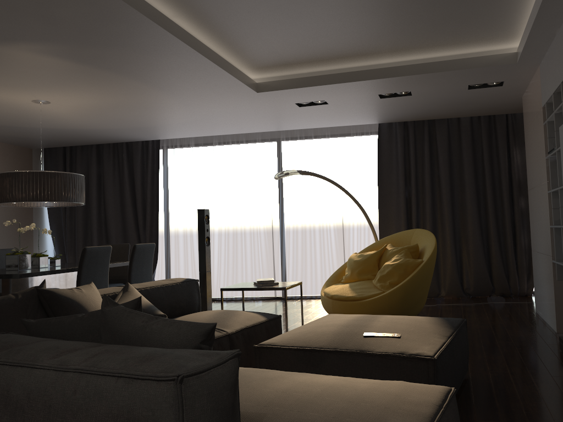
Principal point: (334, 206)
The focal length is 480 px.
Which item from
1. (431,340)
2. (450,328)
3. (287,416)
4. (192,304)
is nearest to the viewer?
(287,416)

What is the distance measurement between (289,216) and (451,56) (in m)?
3.63

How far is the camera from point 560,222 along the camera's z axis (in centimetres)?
431

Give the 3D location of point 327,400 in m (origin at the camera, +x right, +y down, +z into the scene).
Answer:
(-0.02, 0.69, 1.71)

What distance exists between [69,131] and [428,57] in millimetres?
4835

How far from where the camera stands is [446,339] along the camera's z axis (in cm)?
272

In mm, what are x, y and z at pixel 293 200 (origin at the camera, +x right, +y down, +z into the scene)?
(-631, -91, 7477)

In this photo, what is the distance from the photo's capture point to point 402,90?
5.23 meters

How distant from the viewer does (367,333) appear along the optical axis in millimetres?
2728

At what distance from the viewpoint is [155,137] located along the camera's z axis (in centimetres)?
715

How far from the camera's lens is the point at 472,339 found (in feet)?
14.2

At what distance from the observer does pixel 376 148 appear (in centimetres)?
732

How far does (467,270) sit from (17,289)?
5340 mm

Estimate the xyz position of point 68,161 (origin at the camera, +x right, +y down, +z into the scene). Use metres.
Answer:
(-4.27, -0.71, 7.75)

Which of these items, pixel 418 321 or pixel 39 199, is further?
pixel 39 199

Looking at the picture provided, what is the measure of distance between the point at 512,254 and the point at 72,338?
5883 mm

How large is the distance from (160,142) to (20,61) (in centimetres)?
383

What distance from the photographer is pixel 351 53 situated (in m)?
4.57

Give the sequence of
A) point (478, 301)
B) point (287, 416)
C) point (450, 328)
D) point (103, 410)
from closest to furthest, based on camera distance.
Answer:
1. point (103, 410)
2. point (287, 416)
3. point (450, 328)
4. point (478, 301)

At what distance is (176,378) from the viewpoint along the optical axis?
1188mm

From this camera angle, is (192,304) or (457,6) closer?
(457,6)

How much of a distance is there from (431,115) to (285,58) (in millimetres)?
2539
